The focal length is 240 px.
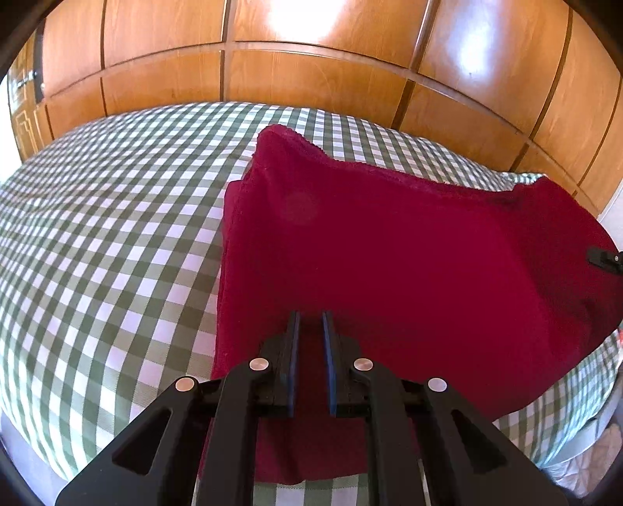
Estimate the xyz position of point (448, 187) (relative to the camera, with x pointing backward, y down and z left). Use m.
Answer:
(-0.245, -0.093, -0.163)

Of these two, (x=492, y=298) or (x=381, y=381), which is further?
(x=492, y=298)

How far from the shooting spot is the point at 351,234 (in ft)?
0.593

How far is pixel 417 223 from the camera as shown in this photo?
20.2 centimetres

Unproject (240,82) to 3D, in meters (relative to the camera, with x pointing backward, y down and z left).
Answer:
(-0.399, -0.399, 0.156)

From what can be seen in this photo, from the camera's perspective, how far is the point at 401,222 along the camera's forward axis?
198 millimetres

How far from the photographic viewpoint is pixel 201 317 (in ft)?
0.466

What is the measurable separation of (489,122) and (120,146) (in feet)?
2.600

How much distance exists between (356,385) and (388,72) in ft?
1.827

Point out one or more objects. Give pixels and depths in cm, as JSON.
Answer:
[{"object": "dark red cloth", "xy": [389, 265], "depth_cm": 17.0}, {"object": "green-and-white checked bed", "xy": [109, 241], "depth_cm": 16.3}]

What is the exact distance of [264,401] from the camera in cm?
6.4

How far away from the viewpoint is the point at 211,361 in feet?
0.414

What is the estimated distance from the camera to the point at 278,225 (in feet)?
0.561

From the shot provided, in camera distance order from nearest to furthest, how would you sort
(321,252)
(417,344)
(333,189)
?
(417,344) → (321,252) → (333,189)

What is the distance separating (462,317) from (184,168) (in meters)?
0.318

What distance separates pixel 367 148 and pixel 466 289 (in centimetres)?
26.2

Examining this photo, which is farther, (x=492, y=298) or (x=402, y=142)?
(x=402, y=142)

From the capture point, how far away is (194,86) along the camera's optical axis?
391mm
